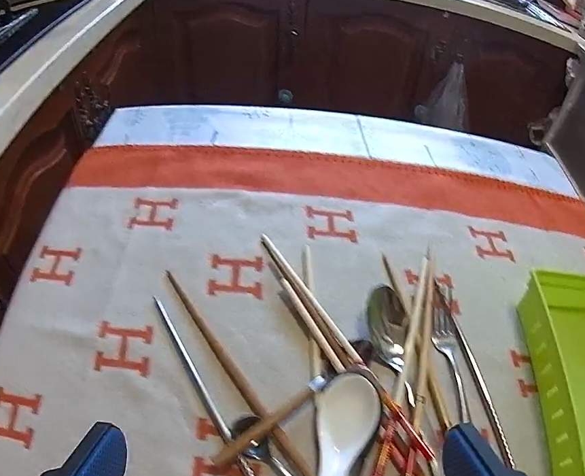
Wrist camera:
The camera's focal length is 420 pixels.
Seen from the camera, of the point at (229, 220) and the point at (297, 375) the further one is the point at (229, 220).
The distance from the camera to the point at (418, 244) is 15.6 inches.
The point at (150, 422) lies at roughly 10.3 inches from the camera.
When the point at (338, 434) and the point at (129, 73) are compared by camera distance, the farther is the point at (129, 73).
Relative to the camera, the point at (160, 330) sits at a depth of 12.3 inches.
